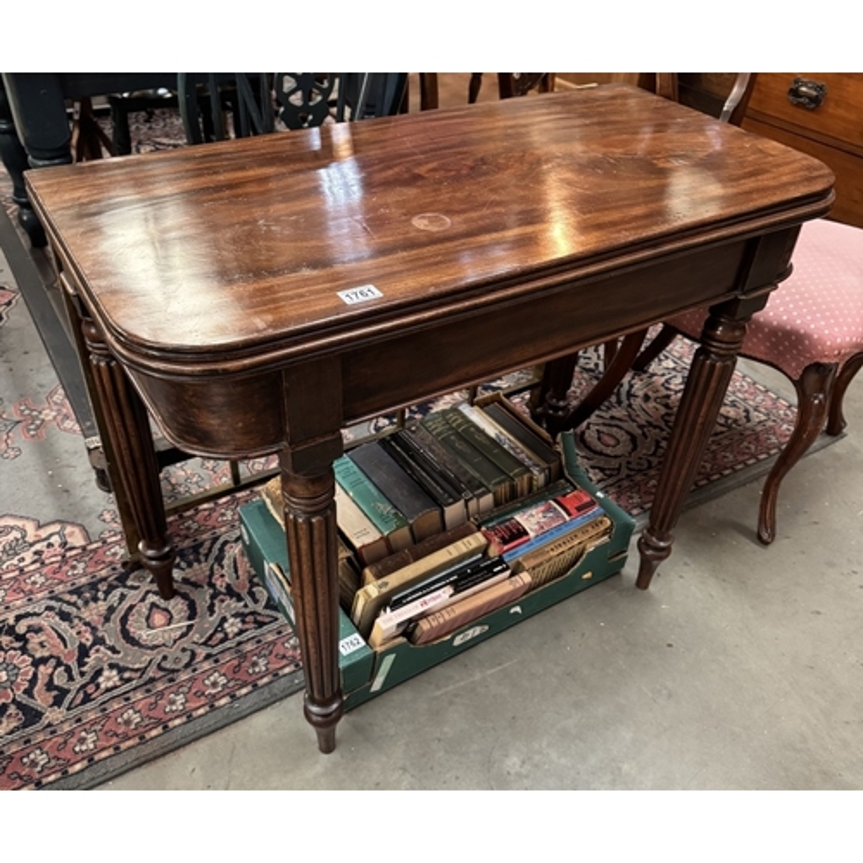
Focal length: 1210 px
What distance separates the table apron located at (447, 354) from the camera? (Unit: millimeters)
Looks like 1332 mm.
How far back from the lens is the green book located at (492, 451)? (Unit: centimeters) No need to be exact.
The depth is 193 cm.
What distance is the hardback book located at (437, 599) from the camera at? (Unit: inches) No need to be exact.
66 in, roughly.
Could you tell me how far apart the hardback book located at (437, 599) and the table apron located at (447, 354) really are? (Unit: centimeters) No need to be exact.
Somewhere around 47 cm.
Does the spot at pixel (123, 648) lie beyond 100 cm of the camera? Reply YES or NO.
YES
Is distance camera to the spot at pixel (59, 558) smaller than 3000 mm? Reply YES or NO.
YES
